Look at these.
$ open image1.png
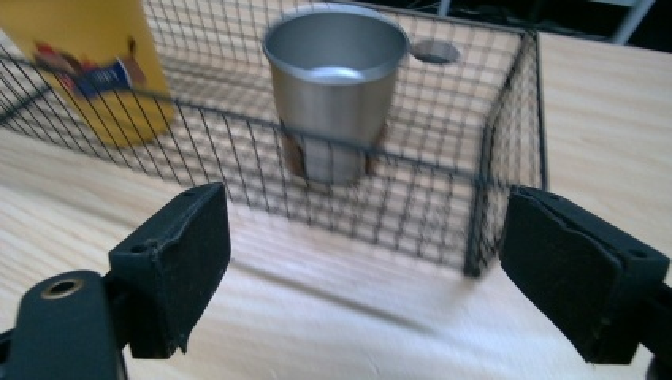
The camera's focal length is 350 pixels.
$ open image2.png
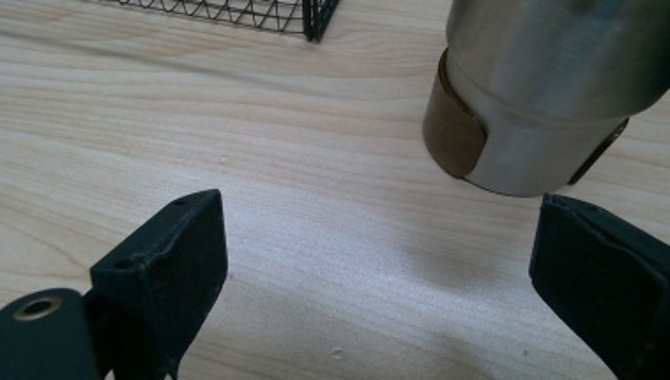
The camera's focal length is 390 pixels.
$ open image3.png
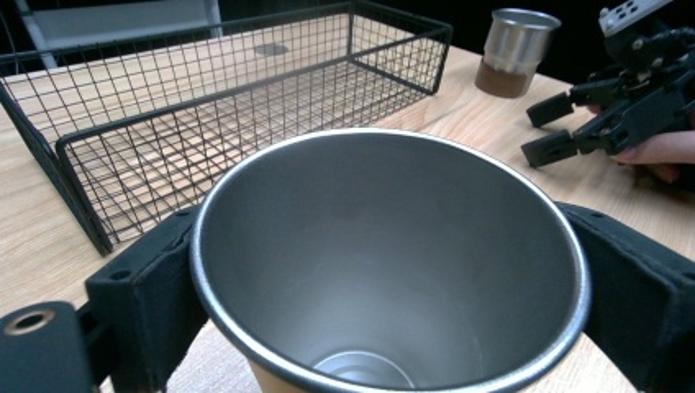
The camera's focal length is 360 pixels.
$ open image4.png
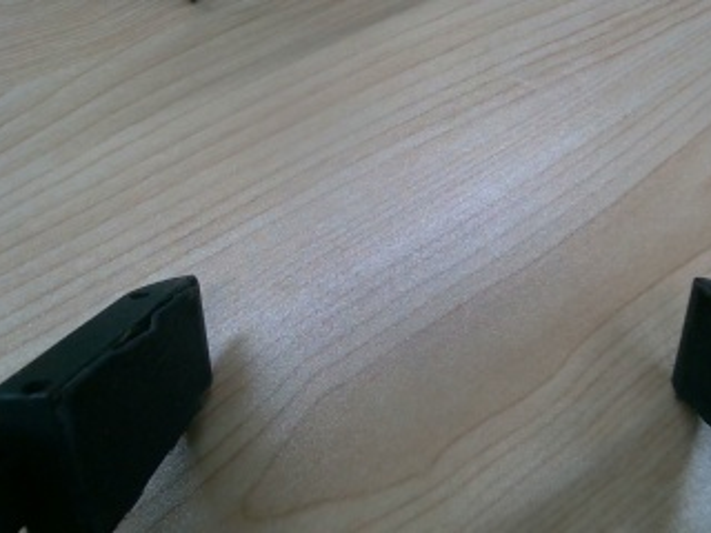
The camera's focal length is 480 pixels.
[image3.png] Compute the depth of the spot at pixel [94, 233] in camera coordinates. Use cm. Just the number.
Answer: 20.2
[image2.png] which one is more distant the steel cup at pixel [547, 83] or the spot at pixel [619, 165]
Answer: spot at pixel [619, 165]
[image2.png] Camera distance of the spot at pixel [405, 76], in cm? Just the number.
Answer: 18.8
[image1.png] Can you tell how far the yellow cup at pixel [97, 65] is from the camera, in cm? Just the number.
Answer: 20.0
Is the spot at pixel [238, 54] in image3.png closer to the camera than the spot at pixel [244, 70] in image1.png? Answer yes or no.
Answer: no
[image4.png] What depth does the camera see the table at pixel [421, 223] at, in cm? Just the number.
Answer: 11.2
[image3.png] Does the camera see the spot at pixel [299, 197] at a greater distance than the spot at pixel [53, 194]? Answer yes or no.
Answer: no
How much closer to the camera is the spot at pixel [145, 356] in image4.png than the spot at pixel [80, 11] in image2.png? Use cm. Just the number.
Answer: 14.5
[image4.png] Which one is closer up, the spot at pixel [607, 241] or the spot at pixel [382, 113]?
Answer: spot at pixel [607, 241]
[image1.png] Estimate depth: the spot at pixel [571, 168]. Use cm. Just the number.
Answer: 24.5
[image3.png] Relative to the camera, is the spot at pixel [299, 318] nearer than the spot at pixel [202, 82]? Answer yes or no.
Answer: yes
